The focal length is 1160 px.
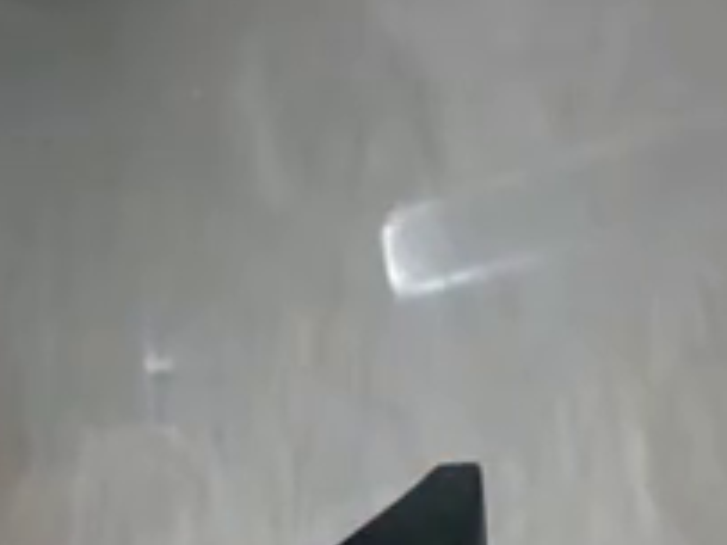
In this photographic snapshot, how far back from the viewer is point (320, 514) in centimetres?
31.5

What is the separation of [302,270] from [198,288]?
33mm

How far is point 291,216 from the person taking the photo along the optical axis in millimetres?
359

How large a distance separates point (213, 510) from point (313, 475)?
30 millimetres

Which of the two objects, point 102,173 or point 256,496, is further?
point 102,173

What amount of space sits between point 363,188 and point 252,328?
0.053m

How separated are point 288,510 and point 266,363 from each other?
4.5 centimetres

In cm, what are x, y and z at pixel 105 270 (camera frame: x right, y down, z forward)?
(-7.8, 0.0, 37.2)

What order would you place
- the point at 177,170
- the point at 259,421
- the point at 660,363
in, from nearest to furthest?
1. the point at 660,363
2. the point at 259,421
3. the point at 177,170

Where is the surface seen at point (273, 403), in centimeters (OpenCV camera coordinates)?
(-2.4, 3.7, 33.5)

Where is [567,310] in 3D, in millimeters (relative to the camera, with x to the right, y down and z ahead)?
(57, 11, 318)

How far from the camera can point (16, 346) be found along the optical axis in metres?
0.370

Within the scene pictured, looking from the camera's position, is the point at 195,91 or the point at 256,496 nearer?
the point at 256,496

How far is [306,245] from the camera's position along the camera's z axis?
1.162 feet

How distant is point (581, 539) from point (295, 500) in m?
0.080

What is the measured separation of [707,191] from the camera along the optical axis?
0.320 m

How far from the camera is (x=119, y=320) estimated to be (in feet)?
1.190

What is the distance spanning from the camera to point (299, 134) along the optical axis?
0.372m

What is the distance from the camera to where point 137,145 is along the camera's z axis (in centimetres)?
39.0

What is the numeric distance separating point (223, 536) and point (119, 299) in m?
0.085

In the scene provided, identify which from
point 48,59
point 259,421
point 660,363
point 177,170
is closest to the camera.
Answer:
point 660,363

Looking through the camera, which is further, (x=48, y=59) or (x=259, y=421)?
(x=48, y=59)

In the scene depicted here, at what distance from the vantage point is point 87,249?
0.378 metres
